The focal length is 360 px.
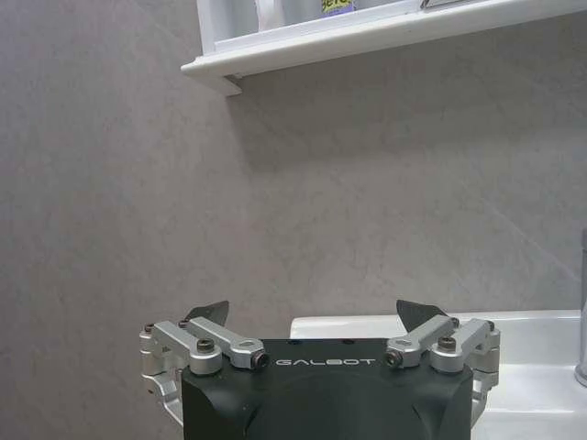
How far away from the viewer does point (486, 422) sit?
41.6 centimetres

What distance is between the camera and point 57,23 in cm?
63.8

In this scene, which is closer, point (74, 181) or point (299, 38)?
point (299, 38)

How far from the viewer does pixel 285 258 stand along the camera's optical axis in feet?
1.924

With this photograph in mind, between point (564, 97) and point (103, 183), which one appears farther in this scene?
point (103, 183)

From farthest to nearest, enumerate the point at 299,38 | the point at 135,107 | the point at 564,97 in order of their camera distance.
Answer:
the point at 135,107
the point at 564,97
the point at 299,38

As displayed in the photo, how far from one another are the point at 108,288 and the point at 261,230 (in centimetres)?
33.1

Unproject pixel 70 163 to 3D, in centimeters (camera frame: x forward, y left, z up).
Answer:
(66.7, 41.8, 11.2)

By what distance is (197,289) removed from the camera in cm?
63.3

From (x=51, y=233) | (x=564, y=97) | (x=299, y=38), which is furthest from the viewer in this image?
(x=51, y=233)

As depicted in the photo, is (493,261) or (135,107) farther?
(135,107)

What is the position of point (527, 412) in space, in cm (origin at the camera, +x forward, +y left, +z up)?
(41.1, -26.9, -21.8)

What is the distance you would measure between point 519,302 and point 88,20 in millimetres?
834

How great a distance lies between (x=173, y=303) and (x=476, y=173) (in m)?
0.540

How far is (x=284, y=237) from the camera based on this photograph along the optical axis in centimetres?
58.3

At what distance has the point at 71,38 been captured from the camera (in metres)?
0.635

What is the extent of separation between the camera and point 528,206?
0.494 metres

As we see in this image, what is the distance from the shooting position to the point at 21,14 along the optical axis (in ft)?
2.144

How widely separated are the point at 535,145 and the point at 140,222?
0.631 metres

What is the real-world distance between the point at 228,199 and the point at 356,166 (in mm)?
214

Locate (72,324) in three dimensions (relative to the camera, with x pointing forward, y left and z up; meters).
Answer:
(0.711, 0.441, -0.200)

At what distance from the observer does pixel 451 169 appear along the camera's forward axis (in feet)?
1.681

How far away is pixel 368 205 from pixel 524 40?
298mm
